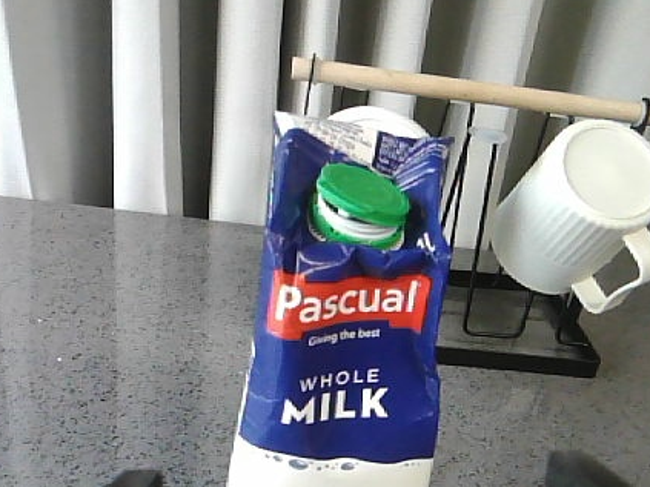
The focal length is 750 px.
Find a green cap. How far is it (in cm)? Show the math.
Pixel: (352, 189)
Edges: (320, 175), (406, 213)
Apparent size = √((406 − 320)² + (213 − 175)²) = 94 px
Real size ≈ 2.9 cm
Distance from the camera = focal length × real size ÷ apparent size = 750 × 2.9 ÷ 94 = 23.1 cm
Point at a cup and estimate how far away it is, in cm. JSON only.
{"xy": [589, 198], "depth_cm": 43.7}
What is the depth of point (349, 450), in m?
0.248
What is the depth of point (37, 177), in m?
0.649
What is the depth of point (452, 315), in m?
0.568
